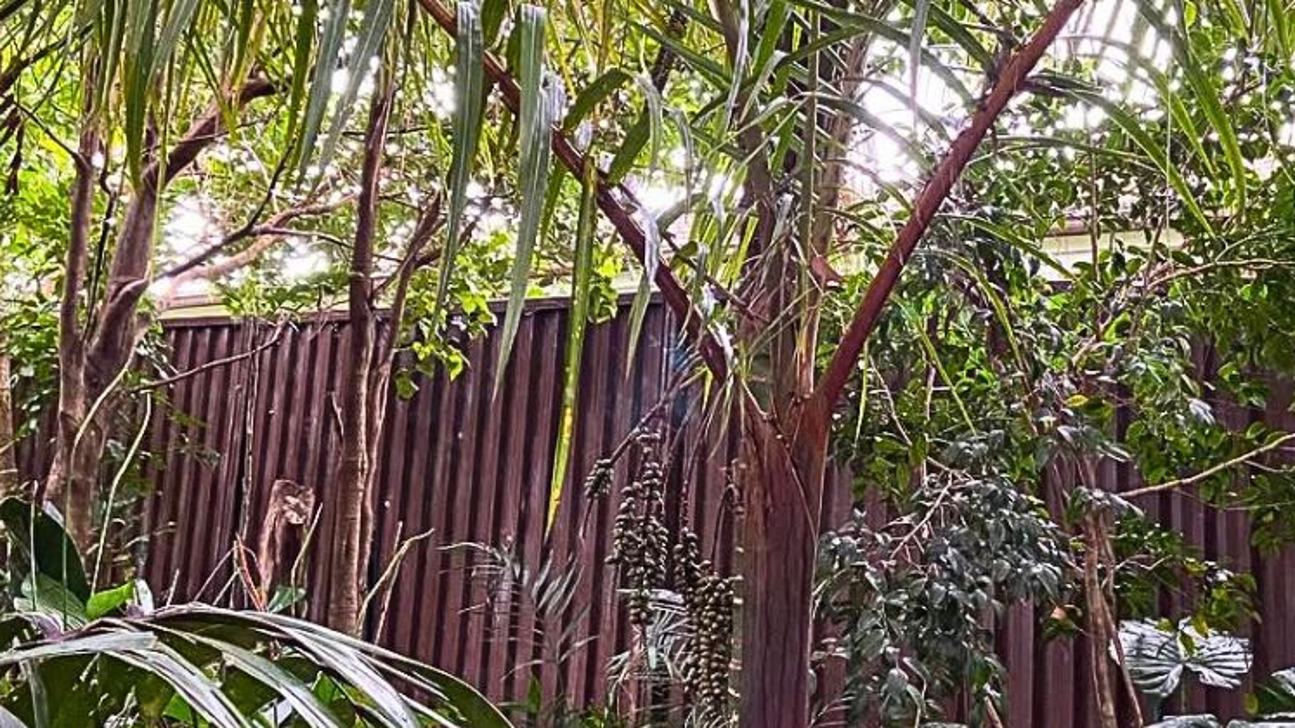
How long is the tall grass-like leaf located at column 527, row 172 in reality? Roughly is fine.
Maybe 0.4 metres.
